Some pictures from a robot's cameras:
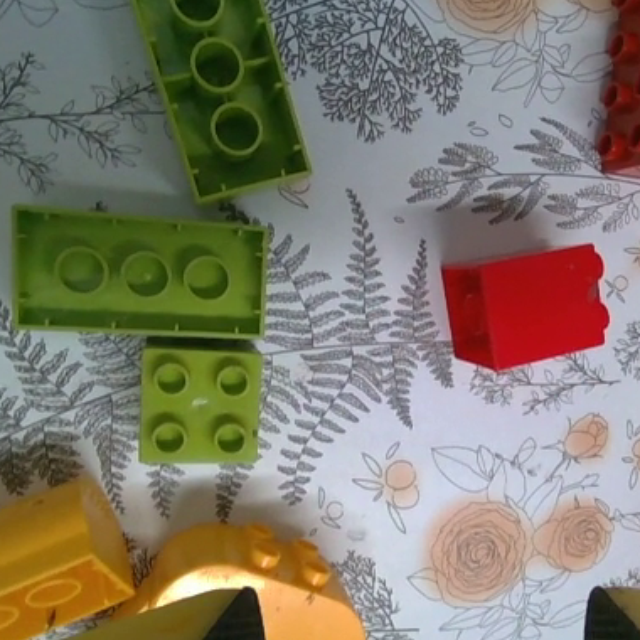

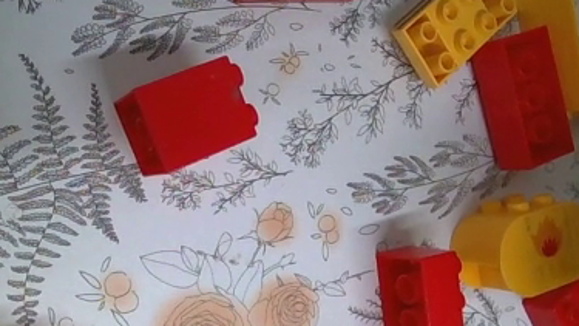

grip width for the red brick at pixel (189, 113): 1.2 inches
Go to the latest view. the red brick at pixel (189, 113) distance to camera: 8.4 inches
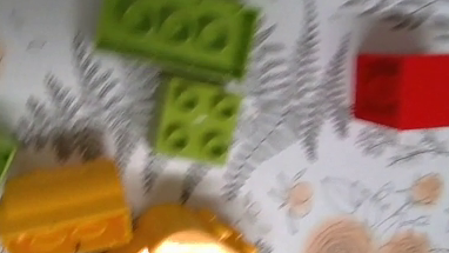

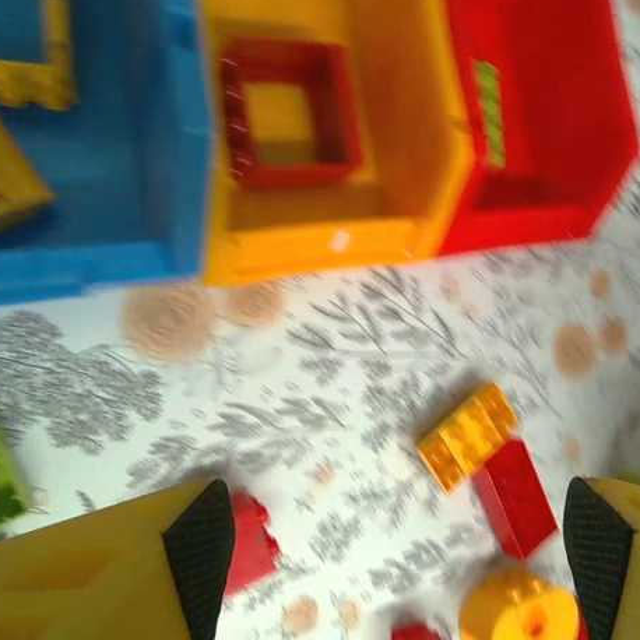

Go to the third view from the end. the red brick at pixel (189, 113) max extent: 1.8 inches
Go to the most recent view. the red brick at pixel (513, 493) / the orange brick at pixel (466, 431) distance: 1.9 inches
